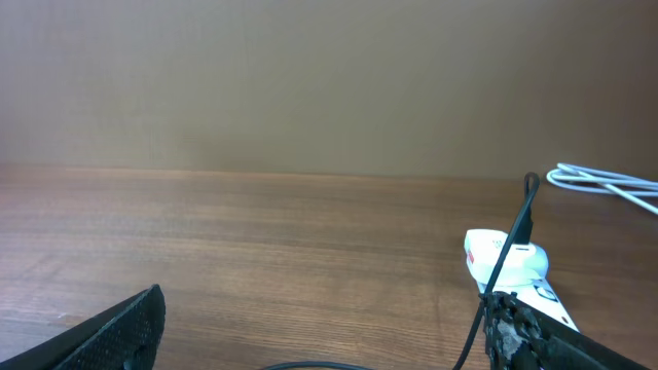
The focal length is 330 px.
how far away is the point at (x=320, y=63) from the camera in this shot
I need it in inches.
About 22.2 inches.
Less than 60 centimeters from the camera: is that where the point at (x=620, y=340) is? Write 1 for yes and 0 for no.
1
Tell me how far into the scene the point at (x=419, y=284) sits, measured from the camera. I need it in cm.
About 36.5 centimeters.
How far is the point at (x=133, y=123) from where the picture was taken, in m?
About 0.657 meters.
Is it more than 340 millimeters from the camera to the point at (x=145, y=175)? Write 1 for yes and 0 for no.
1
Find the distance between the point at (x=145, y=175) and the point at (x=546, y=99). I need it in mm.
About 742 millimeters.
